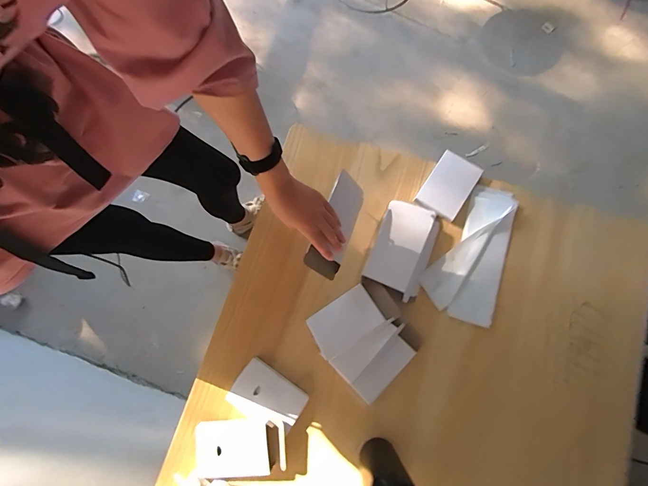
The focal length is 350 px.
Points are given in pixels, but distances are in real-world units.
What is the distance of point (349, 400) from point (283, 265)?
28.8 centimetres

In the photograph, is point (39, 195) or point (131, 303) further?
point (131, 303)

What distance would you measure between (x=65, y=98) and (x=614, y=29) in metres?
1.932

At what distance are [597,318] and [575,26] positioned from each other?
1.387 meters

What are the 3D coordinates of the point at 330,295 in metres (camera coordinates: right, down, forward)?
(0.014, 0.105, 0.692)

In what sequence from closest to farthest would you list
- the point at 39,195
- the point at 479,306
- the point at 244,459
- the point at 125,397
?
the point at 39,195 < the point at 244,459 < the point at 479,306 < the point at 125,397

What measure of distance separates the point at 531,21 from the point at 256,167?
1.515m

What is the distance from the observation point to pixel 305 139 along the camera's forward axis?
762 millimetres

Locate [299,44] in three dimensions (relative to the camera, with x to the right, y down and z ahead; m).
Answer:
(-0.102, -0.826, 1.443)

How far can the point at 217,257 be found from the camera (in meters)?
1.195

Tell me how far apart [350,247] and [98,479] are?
2.249 feet

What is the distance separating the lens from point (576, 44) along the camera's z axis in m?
1.412

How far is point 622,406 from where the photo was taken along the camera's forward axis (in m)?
0.637

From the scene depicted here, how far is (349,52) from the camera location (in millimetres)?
1432

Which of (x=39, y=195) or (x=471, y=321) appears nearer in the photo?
(x=39, y=195)

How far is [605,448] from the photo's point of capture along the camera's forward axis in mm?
630

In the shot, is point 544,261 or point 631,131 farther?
point 631,131

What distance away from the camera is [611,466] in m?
0.625

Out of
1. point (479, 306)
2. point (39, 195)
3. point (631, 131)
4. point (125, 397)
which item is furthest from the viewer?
point (631, 131)

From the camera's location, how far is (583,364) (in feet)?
2.160

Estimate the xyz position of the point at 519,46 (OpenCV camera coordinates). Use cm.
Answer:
(78.6, -79.2, 139.2)

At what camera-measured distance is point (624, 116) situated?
4.283 ft

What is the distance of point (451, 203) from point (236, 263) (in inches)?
29.82
